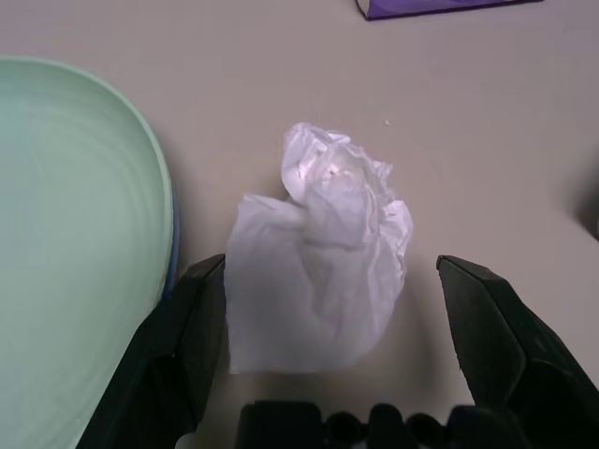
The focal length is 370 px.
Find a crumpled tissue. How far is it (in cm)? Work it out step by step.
Location: (322, 253)
Edge pixels: (299, 372), (335, 132)
Span in pixels = √((335 - 299)² + (372 - 132)²) = 243 px
True span ≈ 7.6 cm
Distance from the camera = focal length × true span / span in pixels = 370 × 7.6 / 243 = 11.6 cm
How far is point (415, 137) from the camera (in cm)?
18.4
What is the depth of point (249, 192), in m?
0.167
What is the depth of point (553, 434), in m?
0.069
